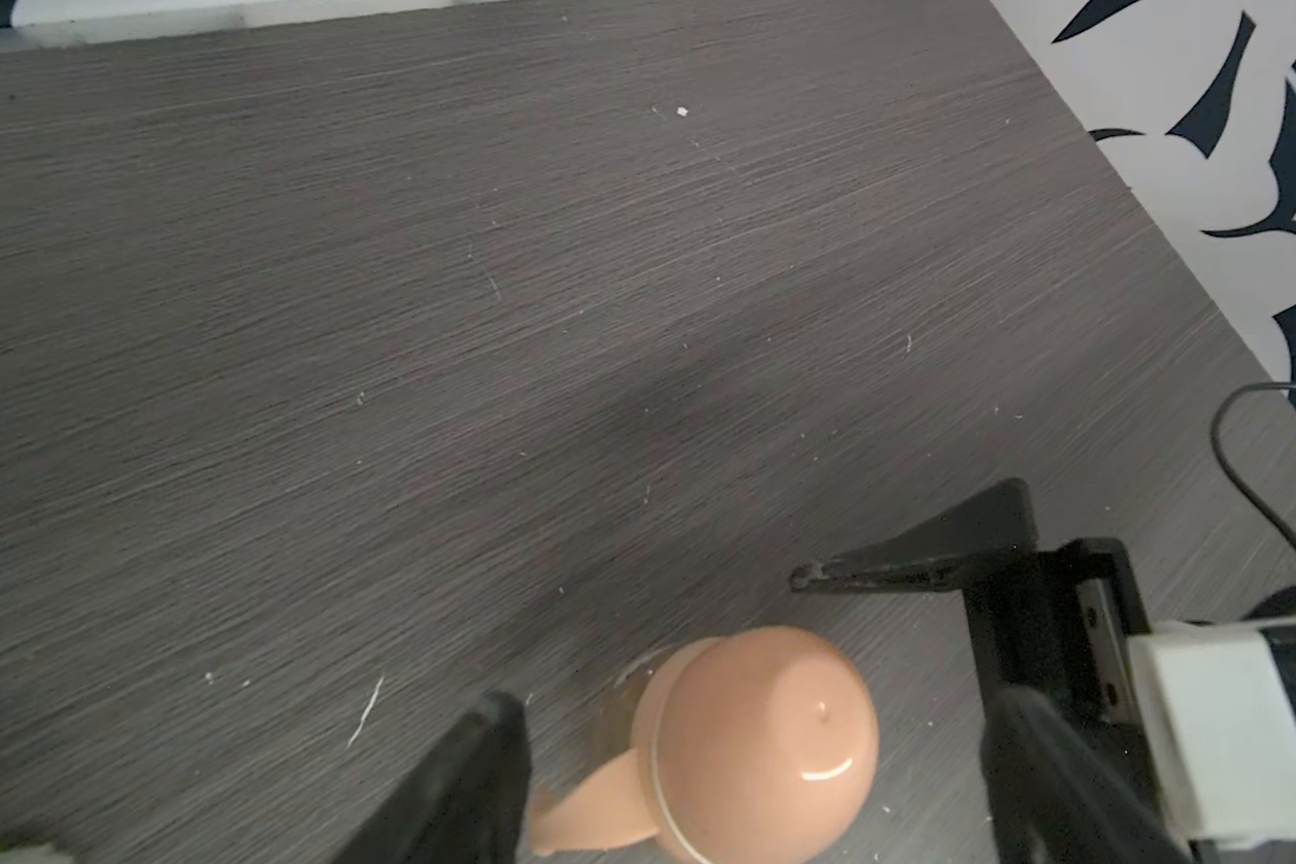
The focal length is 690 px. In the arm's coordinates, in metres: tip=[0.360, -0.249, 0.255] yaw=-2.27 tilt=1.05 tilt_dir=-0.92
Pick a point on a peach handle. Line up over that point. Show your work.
Peach handle: pixel (591, 806)
Spot straight below the gripper: (537, 767)
Gap right in the picture ≈ 0.008 m
Gap up in the picture ≈ -0.011 m
Picture right, in the arm's axes = (cos(yaw), sin(yaw)) = (cos(-2.27), sin(-2.27)) = (-0.644, -0.765)
Picture up, in the arm's axes = (-sin(yaw), cos(yaw)) = (0.765, -0.644)
Move = gap right · picture right + gap up · picture up = 0.008 · (-0.644, -0.765) + (-0.011) · (0.765, -0.644) = (-0.014, 0.001) m
Goal = tip + move = (0.360, -0.249) + (-0.014, 0.001) = (0.346, -0.248) m
Distance to move = √((-0.014)² + 0.001²) = 0.014 m
Lined up already (within 0.02 m)? 0.014 < 0.02, so yes
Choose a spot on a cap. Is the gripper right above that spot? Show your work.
Cap: pixel (759, 750)
Spot straight below the gripper: (537, 767)
Gap right in the picture ≈ 0.041 m
Gap up in the picture ≈ 0.002 m
Picture right, in the arm's axes = (cos(yaw), sin(yaw)) = (cos(-2.27), sin(-2.27)) = (-0.644, -0.765)
Picture up, in the arm's axes = (-sin(yaw), cos(yaw)) = (0.765, -0.644)
Move = gap right · picture right + gap up · picture up = 0.041 · (-0.644, -0.765) + 0.002 · (0.765, -0.644) = (-0.025, -0.033) m
Goal = tip + move = (0.360, -0.249) + (-0.025, -0.033) = (0.335, -0.282) m
Distance to move = √((-0.025)² + (-0.033)²) = 0.041 m
Lined up (within 0.02 m)? 0.041 ≥ 0.02, so no
